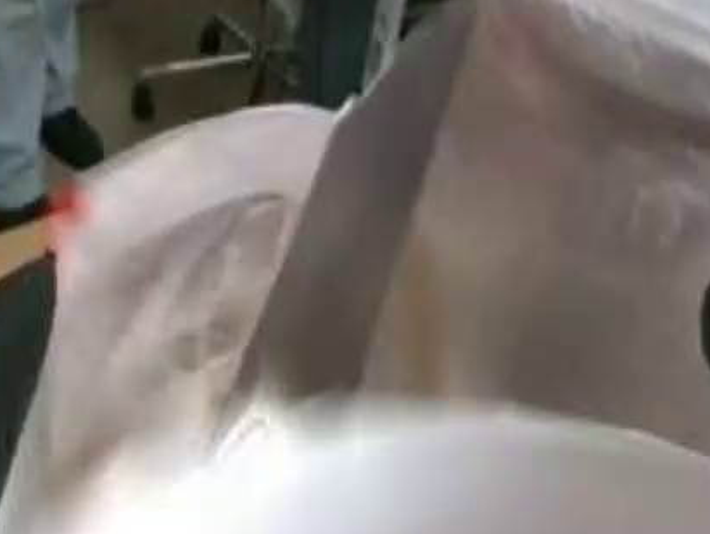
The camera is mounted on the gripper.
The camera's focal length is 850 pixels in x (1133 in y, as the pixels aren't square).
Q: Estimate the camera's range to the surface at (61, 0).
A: Roughly 1.73 m from the viewpoint.
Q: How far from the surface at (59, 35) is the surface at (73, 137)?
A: Best guess: 0.21 m.
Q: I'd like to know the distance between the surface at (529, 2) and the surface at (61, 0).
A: Around 1.58 m, point to point.
